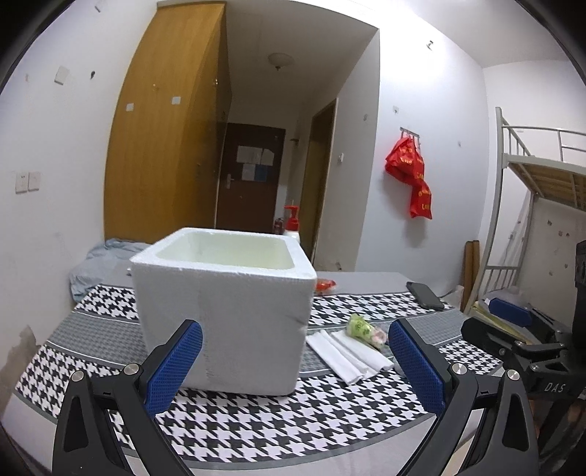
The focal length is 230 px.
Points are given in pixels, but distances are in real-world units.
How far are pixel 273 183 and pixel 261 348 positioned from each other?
3.893 metres

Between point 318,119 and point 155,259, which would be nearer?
point 155,259

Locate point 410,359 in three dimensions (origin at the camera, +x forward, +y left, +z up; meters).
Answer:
(0.082, -0.051, -0.046)

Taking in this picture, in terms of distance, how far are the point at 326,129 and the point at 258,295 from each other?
2831 millimetres

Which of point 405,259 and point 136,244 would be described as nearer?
point 136,244

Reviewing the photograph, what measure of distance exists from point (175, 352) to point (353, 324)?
331 mm

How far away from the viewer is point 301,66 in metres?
2.029

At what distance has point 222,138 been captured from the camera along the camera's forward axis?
125.33 inches

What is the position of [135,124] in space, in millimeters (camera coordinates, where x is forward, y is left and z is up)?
(1031, 1056, 866)

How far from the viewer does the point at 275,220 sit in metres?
3.997

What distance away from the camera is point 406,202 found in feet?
5.030

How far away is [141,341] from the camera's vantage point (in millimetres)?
274

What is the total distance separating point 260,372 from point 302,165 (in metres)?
3.138

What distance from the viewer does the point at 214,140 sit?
8.091 ft

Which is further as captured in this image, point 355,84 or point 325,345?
point 355,84

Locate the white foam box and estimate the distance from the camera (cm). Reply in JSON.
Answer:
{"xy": [223, 311], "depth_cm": 19.1}

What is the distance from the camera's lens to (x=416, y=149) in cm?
134.3

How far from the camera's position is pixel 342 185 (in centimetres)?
183.9
